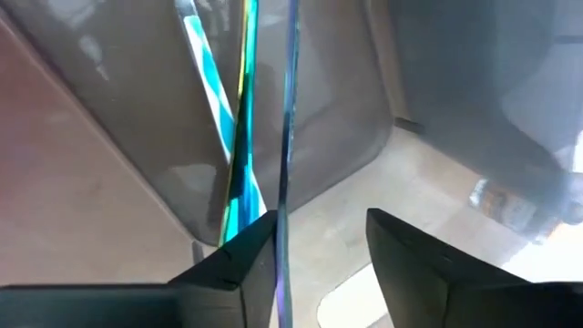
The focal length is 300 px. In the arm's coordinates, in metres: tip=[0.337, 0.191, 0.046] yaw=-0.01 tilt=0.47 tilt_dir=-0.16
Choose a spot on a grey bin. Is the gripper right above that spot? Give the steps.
Grey bin: at (309, 119)
Going straight down, the gripper lands at: (274, 173)
Error right in the image ≈ 0.019 m
Error up in the image ≈ 0.026 m
Image right, in the arm's axes = (cos(yaw), sin(yaw)) = (cos(-0.01), sin(-0.01)) = (1.000, -0.010)
Image up, in the arm's axes = (-sin(yaw), cos(yaw)) = (0.010, 1.000)
Move = error right * image right + error up * image up = 0.019 * (1.000, -0.010) + 0.026 * (0.010, 1.000) = (0.019, 0.026) m
New position = tip + move = (0.337, 0.191) + (0.019, 0.026) = (0.356, 0.217) m
Distance to move = sqrt(0.019^2 + 0.026^2) = 0.032 m
Lined up (within 0.02 m)? 0.032 >= 0.02, so no
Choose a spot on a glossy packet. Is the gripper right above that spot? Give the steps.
Glossy packet: at (238, 136)
Going straight down, the gripper lands at: (274, 173)
Error right in the image ≈ -0.018 m
Error up in the image ≈ 0.024 m
Image right, in the arm's axes = (cos(yaw), sin(yaw)) = (cos(-0.01), sin(-0.01)) = (1.000, -0.010)
Image up, in the arm's axes = (-sin(yaw), cos(yaw)) = (0.010, 1.000)
Move = error right * image right + error up * image up = -0.018 * (1.000, -0.010) + 0.024 * (0.010, 1.000) = (-0.018, 0.024) m
New position = tip + move = (0.337, 0.191) + (-0.018, 0.024) = (0.319, 0.215) m
Distance to move = sqrt((-0.018)^2 + 0.024^2) = 0.030 m
Lined up (within 0.02 m)? 0.030 >= 0.02, so no
